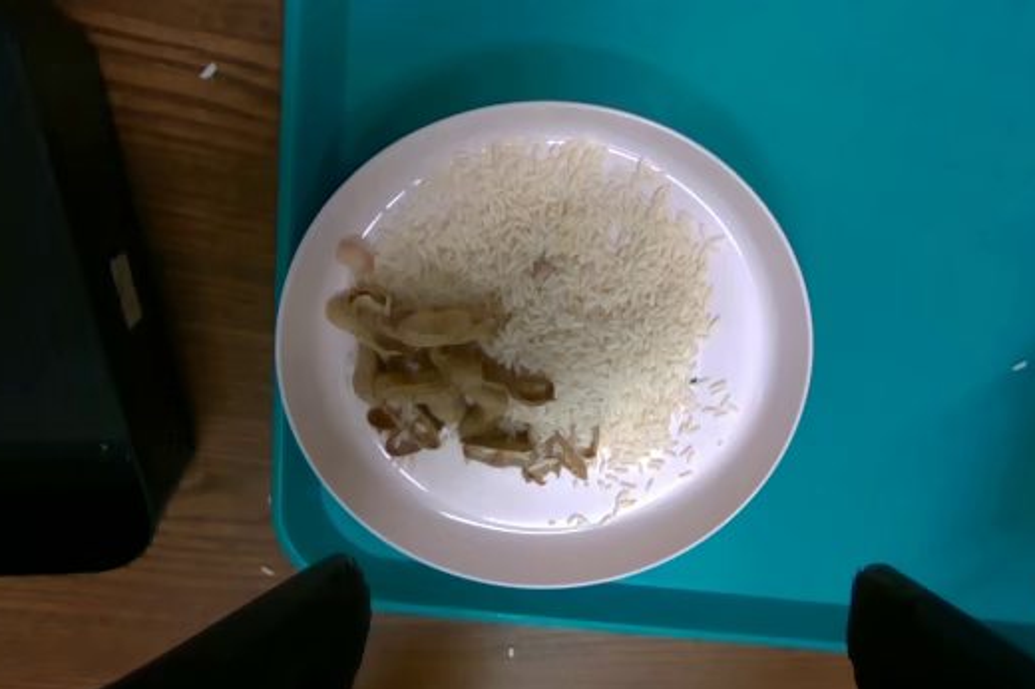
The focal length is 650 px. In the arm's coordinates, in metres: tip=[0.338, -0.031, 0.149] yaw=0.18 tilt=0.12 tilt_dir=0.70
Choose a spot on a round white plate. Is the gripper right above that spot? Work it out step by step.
Round white plate: at (504, 530)
Going straight down, the gripper lands at: (565, 303)
Gap right in the picture ≈ -0.027 m
Gap up in the picture ≈ -0.101 m
Picture right, in the arm's axes = (cos(yaw), sin(yaw)) = (cos(0.18), sin(0.18)) = (0.984, 0.179)
Picture up, in the arm's axes = (-sin(yaw), cos(yaw)) = (-0.179, 0.984)
Move = gap right × picture right + gap up × picture up = -0.027 × (0.984, 0.179) + (-0.101) × (-0.179, 0.984) = (-0.008, -0.104) m
New position = tip + move = (0.338, -0.031) + (-0.008, -0.104) = (0.330, -0.135) m
Length of the move = √((-0.008)² + (-0.104)²) = 0.104 m
Lined up (within 0.02 m)? 0.104 ≥ 0.02, so no
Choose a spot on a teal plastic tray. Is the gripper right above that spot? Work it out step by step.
Teal plastic tray: at (988, 148)
Going straight down, the gripper lands at: (565, 303)
Gap right in the picture ≈ 0.151 m
Gap up in the picture ≈ 0.051 m
Picture right, in the arm's axes = (cos(yaw), sin(yaw)) = (cos(0.18), sin(0.18)) = (0.984, 0.179)
Picture up, in the arm's axes = (-sin(yaw), cos(yaw)) = (-0.179, 0.984)
Move = gap right × picture right + gap up × picture up = 0.151 × (0.984, 0.179) + 0.051 × (-0.179, 0.984) = (0.139, 0.077) m
New position = tip + move = (0.338, -0.031) + (0.139, 0.077) = (0.477, 0.046) m
Length of the move = √(0.139² + 0.077²) = 0.159 m
Lined up (within 0.02 m)? 0.159 ≥ 0.02, so no
